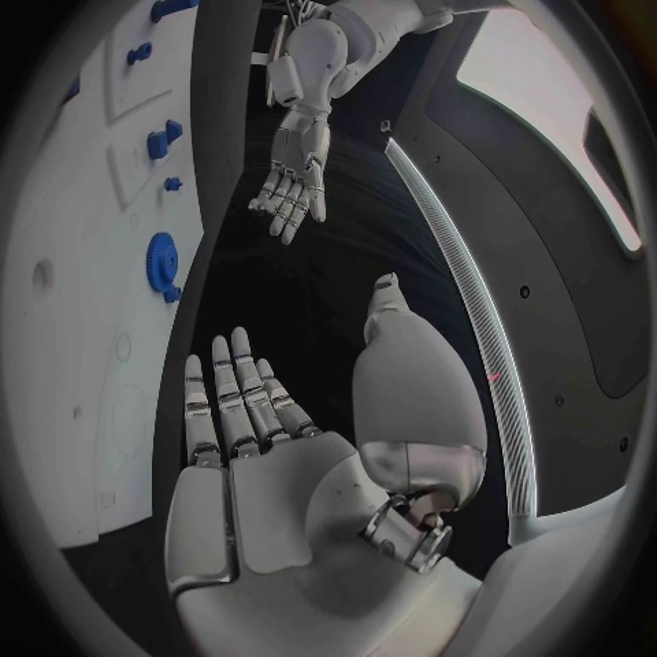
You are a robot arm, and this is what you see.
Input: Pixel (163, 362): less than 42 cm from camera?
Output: Yes.
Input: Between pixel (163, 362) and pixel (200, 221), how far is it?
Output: 22.2 cm.
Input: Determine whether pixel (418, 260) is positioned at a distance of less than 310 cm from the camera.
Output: Yes.
